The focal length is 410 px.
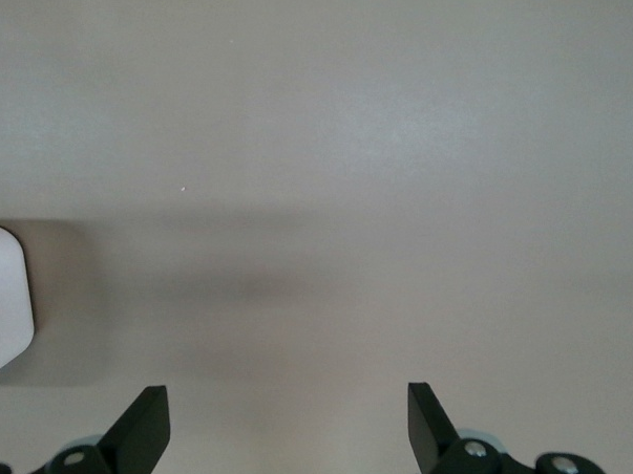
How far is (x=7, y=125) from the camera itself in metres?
0.549

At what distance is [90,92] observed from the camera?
0.539 m

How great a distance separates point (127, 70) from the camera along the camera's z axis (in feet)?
1.747

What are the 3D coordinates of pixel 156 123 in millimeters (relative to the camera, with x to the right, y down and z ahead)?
(-213, -152, 543)

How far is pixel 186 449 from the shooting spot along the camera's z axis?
2.052 ft

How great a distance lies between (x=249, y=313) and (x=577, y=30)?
0.563m

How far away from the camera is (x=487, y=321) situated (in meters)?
0.573

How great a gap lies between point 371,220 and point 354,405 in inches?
10.98

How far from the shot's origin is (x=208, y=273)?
0.576 meters

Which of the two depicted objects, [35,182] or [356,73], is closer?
[356,73]

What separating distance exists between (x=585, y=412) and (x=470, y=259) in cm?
29.6

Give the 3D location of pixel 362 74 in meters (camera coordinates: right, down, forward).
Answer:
(0.059, -0.208, 0.523)

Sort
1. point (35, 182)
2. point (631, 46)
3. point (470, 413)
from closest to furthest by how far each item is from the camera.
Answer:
point (631, 46), point (35, 182), point (470, 413)

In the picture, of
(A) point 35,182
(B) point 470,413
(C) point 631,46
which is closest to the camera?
(C) point 631,46

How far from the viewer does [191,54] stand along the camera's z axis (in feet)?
1.726

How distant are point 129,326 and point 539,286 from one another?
1.934 ft

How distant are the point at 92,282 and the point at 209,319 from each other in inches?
6.98

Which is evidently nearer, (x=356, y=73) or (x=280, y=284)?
(x=356, y=73)

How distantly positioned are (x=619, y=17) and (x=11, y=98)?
788 mm

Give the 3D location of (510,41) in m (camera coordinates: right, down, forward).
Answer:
(0.244, -0.246, 0.510)

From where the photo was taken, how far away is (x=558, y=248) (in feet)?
1.809

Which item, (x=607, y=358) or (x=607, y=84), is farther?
(x=607, y=358)

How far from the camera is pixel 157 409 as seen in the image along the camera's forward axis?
0.487 feet
